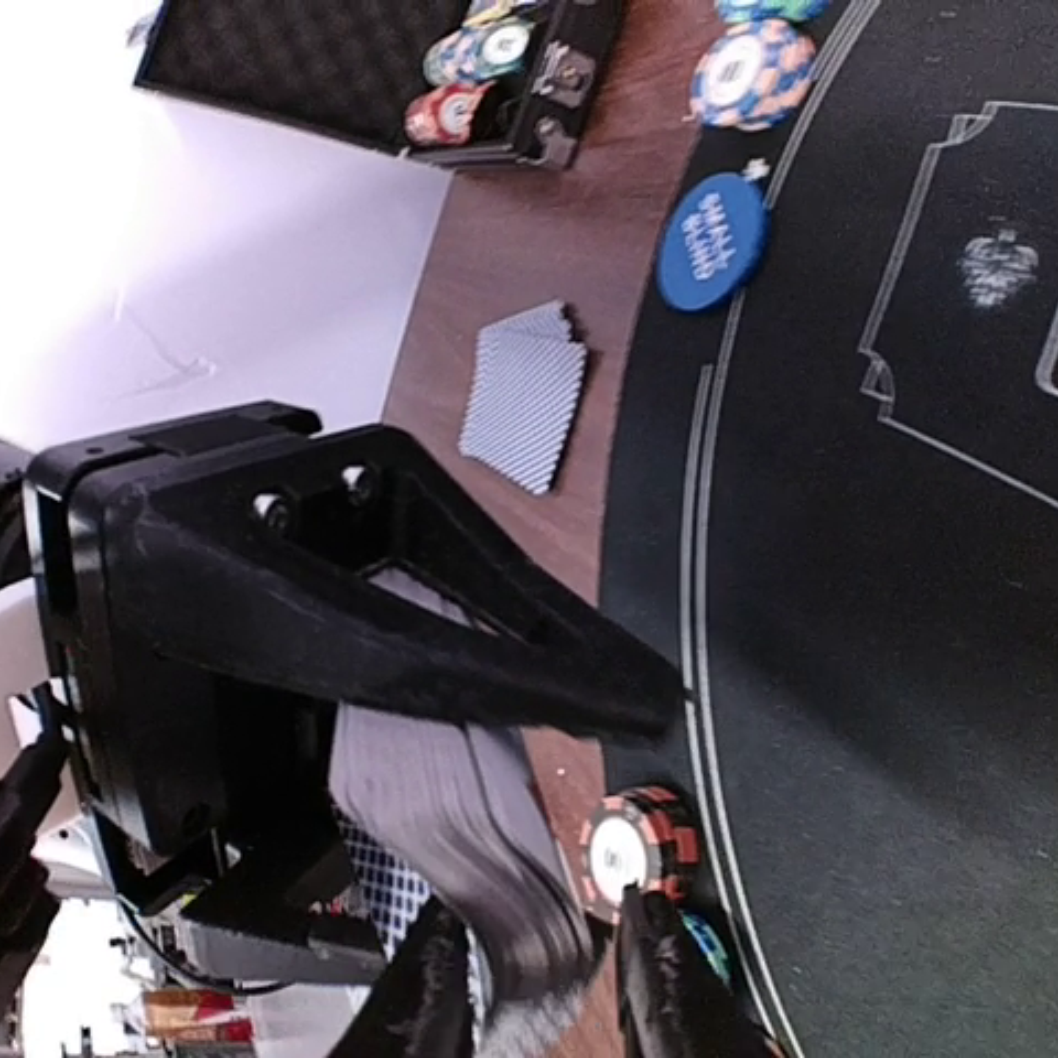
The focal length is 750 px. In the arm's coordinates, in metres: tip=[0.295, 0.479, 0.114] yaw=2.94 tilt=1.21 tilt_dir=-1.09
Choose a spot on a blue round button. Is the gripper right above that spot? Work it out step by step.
Blue round button: at (713, 243)
Going straight down, the gripper lands at: (924, 856)
Gap right in the image ≈ -0.029 m
Gap up in the image ≈ 0.183 m
Image right, in the arm's axes = (cos(yaw), sin(yaw)) = (cos(2.94), sin(2.94)) = (-0.980, 0.200)
Image up, in the arm's axes = (-sin(yaw), cos(yaw)) = (-0.200, -0.980)
Move = gap right · image right + gap up · image up = -0.029 · (-0.980, 0.200) + 0.183 · (-0.200, -0.980) = (-0.008, -0.185) m
Target = tip + move = (0.295, 0.479) + (-0.008, -0.185) = (0.287, 0.294) m
Distance to move = √((-0.008)² + (-0.185)²) = 0.185 m
Lined up (within 0.02 m)? 0.185 ≥ 0.02, so no
